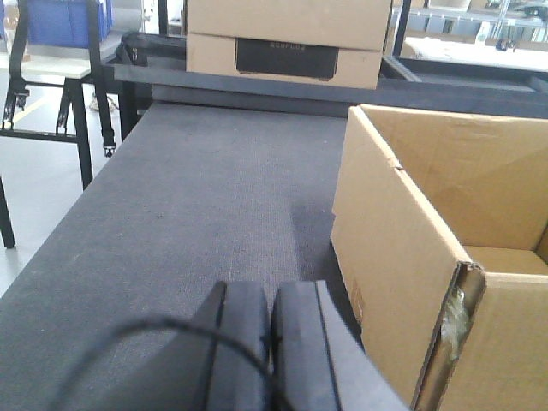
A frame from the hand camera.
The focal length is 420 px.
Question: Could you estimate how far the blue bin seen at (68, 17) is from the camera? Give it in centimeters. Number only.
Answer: 144.3

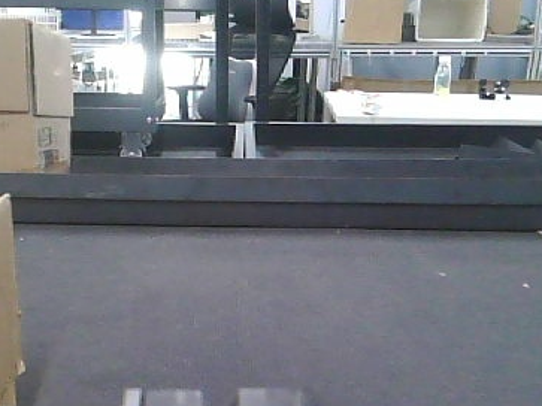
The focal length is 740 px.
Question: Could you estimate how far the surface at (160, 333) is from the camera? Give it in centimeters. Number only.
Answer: 75.5

